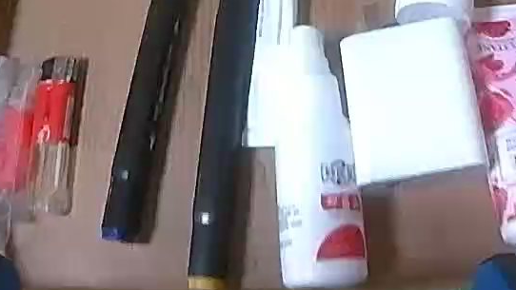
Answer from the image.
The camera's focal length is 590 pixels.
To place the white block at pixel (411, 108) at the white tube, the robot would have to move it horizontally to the left in the image.
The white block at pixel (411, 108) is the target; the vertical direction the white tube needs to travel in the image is down.
